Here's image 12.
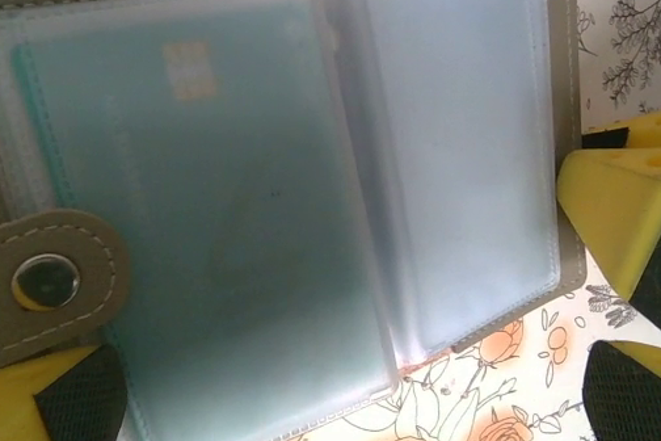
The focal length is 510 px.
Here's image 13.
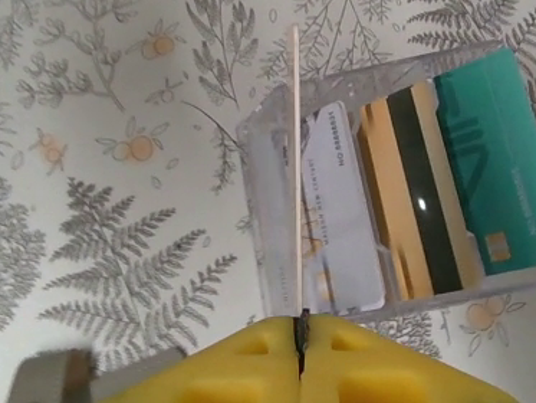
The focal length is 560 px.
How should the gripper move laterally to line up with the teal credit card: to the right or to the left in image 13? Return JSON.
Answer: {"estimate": "right"}
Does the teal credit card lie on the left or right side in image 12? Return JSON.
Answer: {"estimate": "left"}
